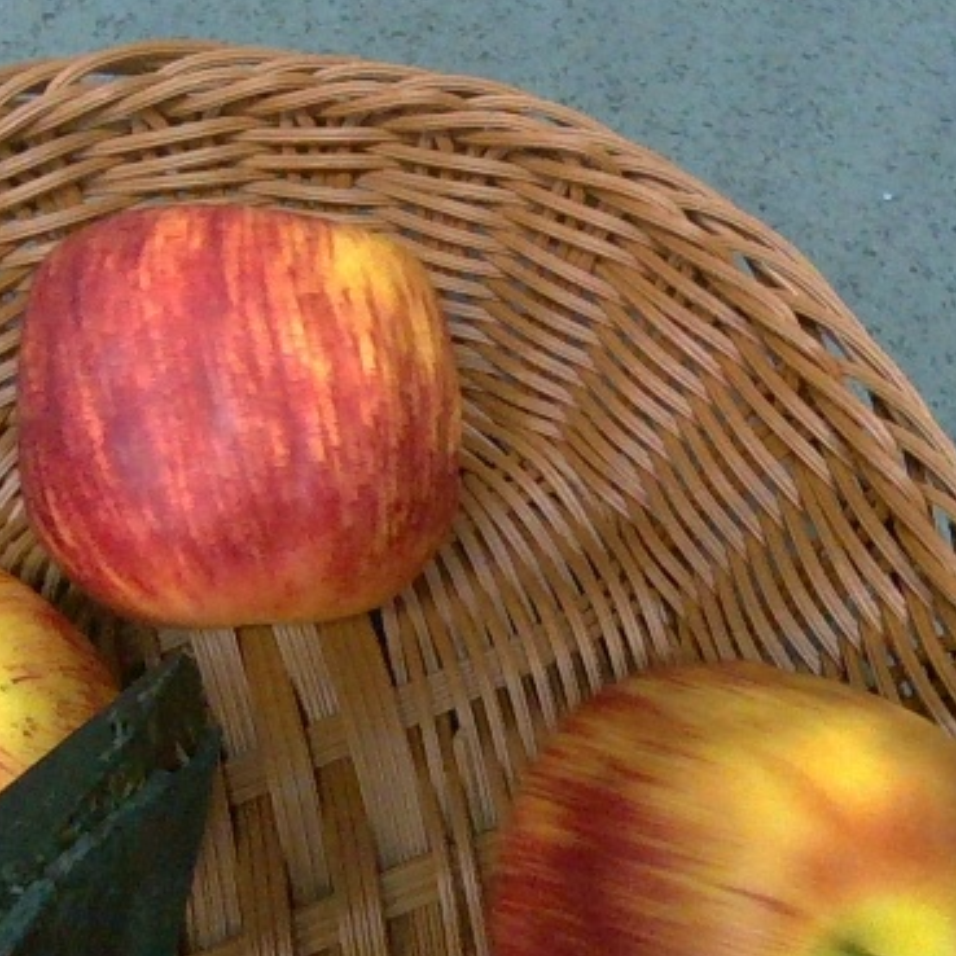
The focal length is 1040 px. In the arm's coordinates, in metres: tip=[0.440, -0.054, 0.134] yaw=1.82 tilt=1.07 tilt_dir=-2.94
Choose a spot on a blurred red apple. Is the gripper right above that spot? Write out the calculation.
Blurred red apple: pixel (770, 879)
Where the gripper would land: (560, 774)
Gap right in the image ≈ 0.022 m
Gap up in the image ≈ -0.015 m
Image right, in the arm's axes = (cos(yaw), sin(yaw)) = (cos(1.82), sin(1.82)) = (-0.247, 0.969)
Image up, in the arm's axes = (-sin(yaw), cos(yaw)) = (-0.969, -0.247)
Move = gap right * image right + gap up * image up = 0.022 * (-0.247, 0.969) + (-0.015) * (-0.969, -0.247) = (0.009, 0.025) m
Goal = tip + move = (0.440, -0.054) + (0.009, 0.025) = (0.449, -0.029) m
Length of the move = sqrt(0.009^2 + 0.025^2) = 0.027 m
Lined up (within 0.02 m)? 0.027 >= 0.02, so no
